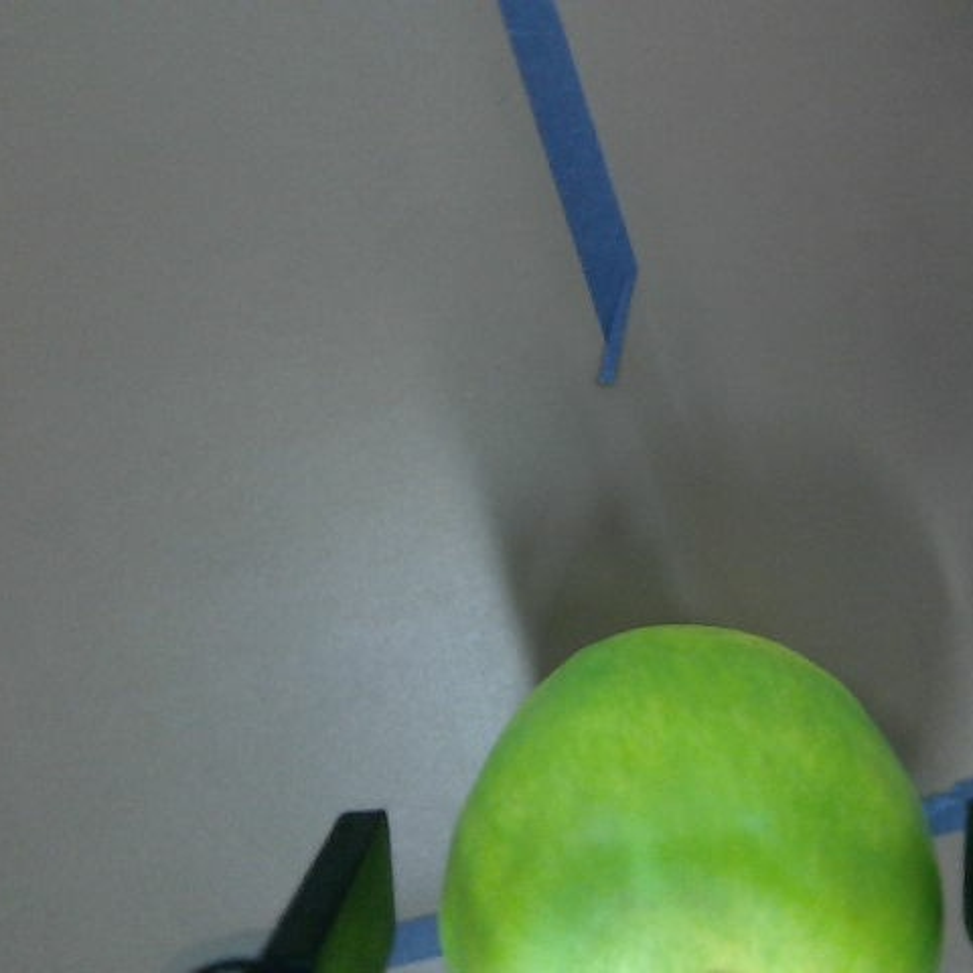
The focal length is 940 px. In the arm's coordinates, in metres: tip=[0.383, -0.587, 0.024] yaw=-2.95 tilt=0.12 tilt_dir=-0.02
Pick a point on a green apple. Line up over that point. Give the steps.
Green apple: pixel (690, 805)
Going straight down, the gripper lands at: (671, 825)
Offset right in the picture ≈ 0.004 m
Offset up in the picture ≈ 0.019 m
Picture right, in the arm's axes = (cos(yaw), sin(yaw)) = (cos(-2.95), sin(-2.95)) = (-0.982, -0.190)
Picture up, in the arm's axes = (-sin(yaw), cos(yaw)) = (0.190, -0.982)
Move = offset right × picture right + offset up × picture up = 0.004 × (-0.982, -0.190) + 0.019 × (0.190, -0.982) = (0.000, -0.019) m
New position = tip + move = (0.383, -0.587) + (0.000, -0.019) = (0.383, -0.606) m
Distance to move = √(0.000² + (-0.019)²) = 0.019 m
Lined up to begin with (within 0.02 m)? 0.019 < 0.02, so yes
